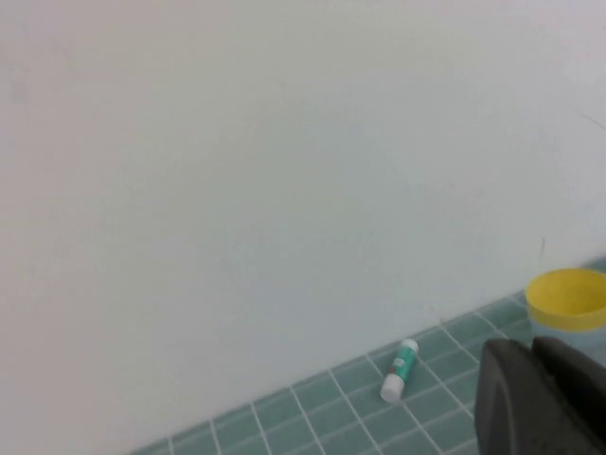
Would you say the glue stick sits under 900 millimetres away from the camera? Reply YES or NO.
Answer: YES
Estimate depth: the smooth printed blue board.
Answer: I don't see a smooth printed blue board.
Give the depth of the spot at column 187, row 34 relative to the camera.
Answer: about 509 millimetres
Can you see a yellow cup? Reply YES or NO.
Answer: YES
